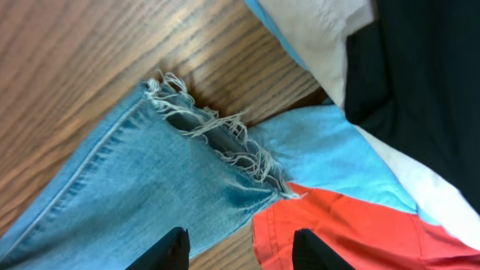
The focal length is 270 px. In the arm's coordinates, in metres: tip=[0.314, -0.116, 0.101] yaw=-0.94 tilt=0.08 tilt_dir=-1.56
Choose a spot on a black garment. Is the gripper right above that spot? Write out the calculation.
Black garment: pixel (424, 88)
Spot straight below the gripper: (230, 127)
Offset right in the picture ≈ 0.107 m
Offset up in the picture ≈ 0.037 m
Picture right, in the arm's axes = (cos(yaw), sin(yaw)) = (cos(-0.94), sin(-0.94)) = (0.590, -0.808)
Picture up, in the arm's axes = (-sin(yaw), cos(yaw)) = (0.808, 0.590)
Move = offset right * picture right + offset up * picture up = 0.107 * (0.590, -0.808) + 0.037 * (0.808, 0.590) = (0.093, -0.065) m
Target = tip + move = (0.314, -0.116) + (0.093, -0.065) = (0.407, -0.181) m
Distance to move = sqrt(0.093^2 + (-0.065)^2) = 0.113 m
Lined up (within 0.02 m)? 0.113 >= 0.02, so no
